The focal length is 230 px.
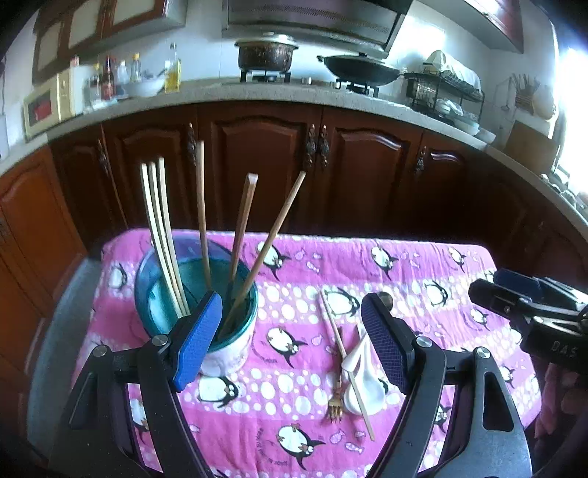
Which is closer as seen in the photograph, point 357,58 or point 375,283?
point 375,283

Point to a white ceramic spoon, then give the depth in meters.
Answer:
(362, 382), 0.238 meters

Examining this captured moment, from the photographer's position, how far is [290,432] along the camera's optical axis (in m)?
0.187

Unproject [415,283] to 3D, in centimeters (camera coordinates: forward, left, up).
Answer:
(35.9, -22.4, -7.7)

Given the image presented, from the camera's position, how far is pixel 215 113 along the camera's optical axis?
59.7cm

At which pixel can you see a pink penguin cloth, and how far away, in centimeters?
[422,279], 36.2 centimeters

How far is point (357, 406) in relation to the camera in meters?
0.210

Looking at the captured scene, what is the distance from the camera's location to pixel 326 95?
0.574 meters

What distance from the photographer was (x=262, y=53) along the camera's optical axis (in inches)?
23.69

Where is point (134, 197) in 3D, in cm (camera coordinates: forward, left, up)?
(74.0, 62.5, 17.2)

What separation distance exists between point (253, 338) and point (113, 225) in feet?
3.085

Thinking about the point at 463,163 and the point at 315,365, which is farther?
the point at 463,163

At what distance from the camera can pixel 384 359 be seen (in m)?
0.084

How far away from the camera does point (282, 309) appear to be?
32.3 centimetres

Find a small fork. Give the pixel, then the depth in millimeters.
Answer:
(336,398), 223 millimeters

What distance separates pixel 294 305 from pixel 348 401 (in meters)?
0.162

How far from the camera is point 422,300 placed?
1.124 feet

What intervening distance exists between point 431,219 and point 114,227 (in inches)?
58.64

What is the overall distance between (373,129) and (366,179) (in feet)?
0.637
